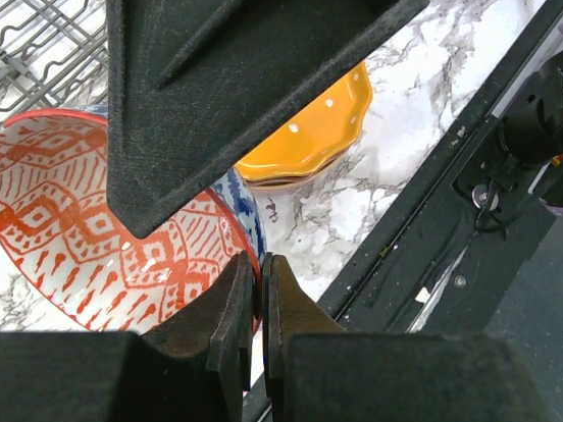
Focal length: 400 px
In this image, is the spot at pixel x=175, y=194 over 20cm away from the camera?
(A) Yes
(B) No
(B)
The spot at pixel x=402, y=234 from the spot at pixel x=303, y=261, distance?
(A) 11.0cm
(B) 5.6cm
(A)
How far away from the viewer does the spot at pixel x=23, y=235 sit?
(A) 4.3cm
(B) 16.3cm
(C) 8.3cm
(B)
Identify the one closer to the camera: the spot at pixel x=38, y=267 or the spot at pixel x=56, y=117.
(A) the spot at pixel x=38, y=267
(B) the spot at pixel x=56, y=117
(B)
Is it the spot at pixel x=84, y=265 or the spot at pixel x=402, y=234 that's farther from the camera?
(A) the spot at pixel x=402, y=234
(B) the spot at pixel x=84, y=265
(A)
